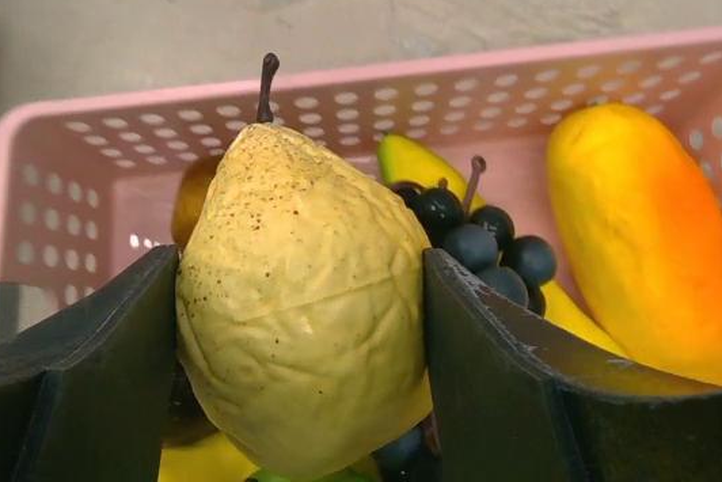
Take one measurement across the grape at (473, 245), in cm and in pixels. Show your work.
Physical size ≈ 1.7 cm
Edge pixels: (454, 231), (496, 263)
Size in the image = sqrt((496 - 454)^2 + (263 - 231)^2) = 53 px
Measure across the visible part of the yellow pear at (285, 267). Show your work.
Physical size ≈ 5.3 cm
Edge pixels: (180, 268), (420, 266)
Size in the image = sqrt((420 - 180)^2 + (268 - 266)^2) = 240 px
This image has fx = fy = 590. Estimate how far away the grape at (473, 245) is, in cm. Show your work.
Distance from the camera = focal length * physical size / size in the image = 590 * 1.7 / 53 = 18.9 cm
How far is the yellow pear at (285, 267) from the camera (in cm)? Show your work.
Distance from the camera = focal length * physical size / size in the image = 590 * 5.3 / 240 = 13.0 cm
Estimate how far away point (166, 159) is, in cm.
26.8
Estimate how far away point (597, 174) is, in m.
0.219
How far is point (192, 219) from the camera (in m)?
0.240
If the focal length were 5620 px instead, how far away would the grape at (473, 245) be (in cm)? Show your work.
Distance from the camera = focal length * physical size / size in the image = 5620 * 1.7 / 53 = 180.3 cm
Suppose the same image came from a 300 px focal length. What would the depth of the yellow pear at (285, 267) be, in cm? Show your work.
Distance from the camera = focal length * physical size / size in the image = 300 * 5.3 / 240 = 6.6 cm
